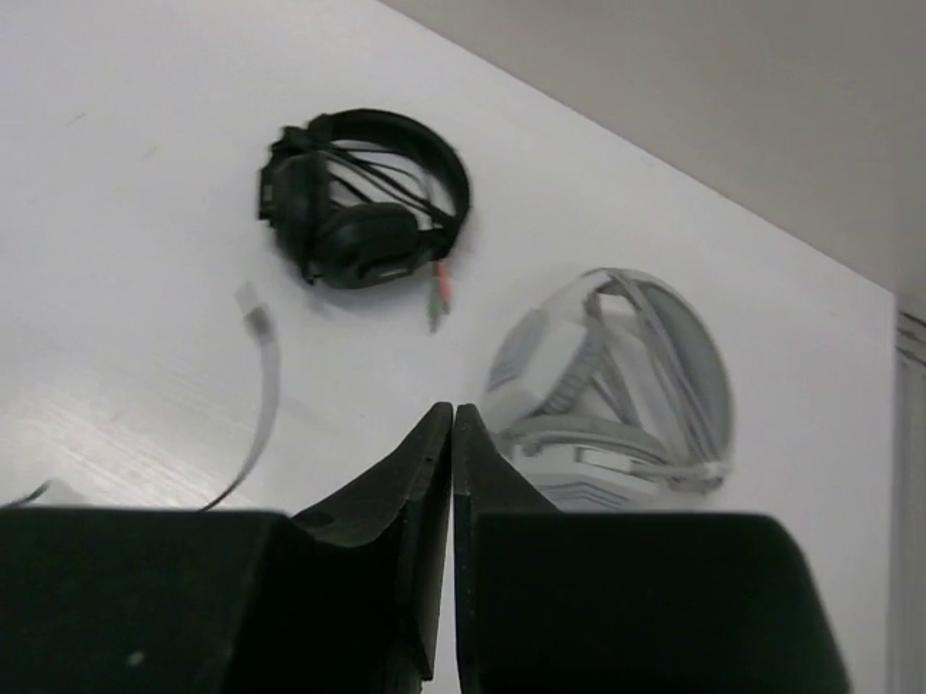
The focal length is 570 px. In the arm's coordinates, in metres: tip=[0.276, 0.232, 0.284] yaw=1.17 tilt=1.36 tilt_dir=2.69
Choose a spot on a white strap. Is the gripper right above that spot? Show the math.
White strap: at (269, 379)
Where the gripper would land: (373, 551)
Error right in the picture ≈ -0.087 m
Error up in the picture ≈ 0.115 m
Picture right, in the arm's axes = (cos(yaw), sin(yaw)) = (cos(1.17), sin(1.17)) = (0.390, 0.921)
Picture up, in the arm's axes = (-sin(yaw), cos(yaw)) = (-0.921, 0.390)
Move = error right × picture right + error up × picture up = -0.087 × (0.390, 0.921) + 0.115 × (-0.921, 0.390) = (-0.140, -0.035) m
New position = tip + move = (0.276, 0.232) + (-0.140, -0.035) = (0.136, 0.197) m
Length of the move = √((-0.140)² + (-0.035)²) = 0.144 m
Lined up (within 0.02 m)? 0.144 ≥ 0.02, so no
